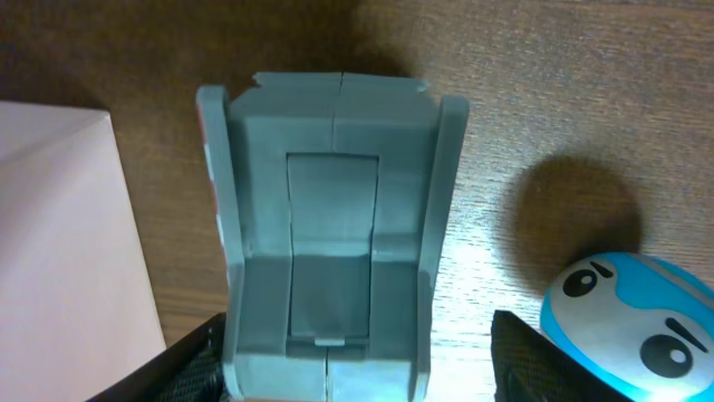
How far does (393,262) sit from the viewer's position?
0.267 feet

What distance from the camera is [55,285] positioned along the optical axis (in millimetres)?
109

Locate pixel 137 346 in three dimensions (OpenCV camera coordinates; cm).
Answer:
(-9.7, 6.6, 16.1)

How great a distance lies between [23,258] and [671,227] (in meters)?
0.23

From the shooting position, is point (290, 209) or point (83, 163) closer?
point (290, 209)

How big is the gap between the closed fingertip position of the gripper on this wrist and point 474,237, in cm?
8.0

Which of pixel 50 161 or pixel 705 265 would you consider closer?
pixel 50 161

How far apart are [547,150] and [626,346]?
7.0cm

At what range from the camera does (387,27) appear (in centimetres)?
11.4

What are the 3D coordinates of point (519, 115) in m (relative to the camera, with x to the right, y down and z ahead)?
(0.059, -0.030, 0.127)

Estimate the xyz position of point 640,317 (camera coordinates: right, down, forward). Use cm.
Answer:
(9.3, 3.8, 11.5)

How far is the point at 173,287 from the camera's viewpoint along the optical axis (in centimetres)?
16.9

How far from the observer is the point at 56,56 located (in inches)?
4.68

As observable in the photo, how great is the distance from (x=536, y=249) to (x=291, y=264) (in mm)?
120

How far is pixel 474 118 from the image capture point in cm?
12.8

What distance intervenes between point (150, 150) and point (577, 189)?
0.17 metres

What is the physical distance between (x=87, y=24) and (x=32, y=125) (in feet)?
0.12

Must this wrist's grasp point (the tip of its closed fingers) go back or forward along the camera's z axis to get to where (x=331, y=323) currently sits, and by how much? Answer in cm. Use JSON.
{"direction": "back", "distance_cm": 1.8}

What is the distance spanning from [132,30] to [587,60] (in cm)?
14.8

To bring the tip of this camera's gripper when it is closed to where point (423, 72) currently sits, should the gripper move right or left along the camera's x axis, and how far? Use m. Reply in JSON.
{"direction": "right", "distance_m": 0.023}

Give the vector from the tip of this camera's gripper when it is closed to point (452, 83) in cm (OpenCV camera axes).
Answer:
(3.4, -7.4, 2.7)

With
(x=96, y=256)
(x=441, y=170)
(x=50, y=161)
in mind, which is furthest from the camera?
(x=96, y=256)

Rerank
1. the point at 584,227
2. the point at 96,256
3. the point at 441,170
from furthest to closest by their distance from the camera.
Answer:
1. the point at 584,227
2. the point at 96,256
3. the point at 441,170

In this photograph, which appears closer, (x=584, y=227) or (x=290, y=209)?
(x=290, y=209)

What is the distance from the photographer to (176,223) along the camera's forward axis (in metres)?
0.15

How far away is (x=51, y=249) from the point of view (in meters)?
0.11

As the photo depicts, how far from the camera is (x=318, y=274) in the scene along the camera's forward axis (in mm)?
80
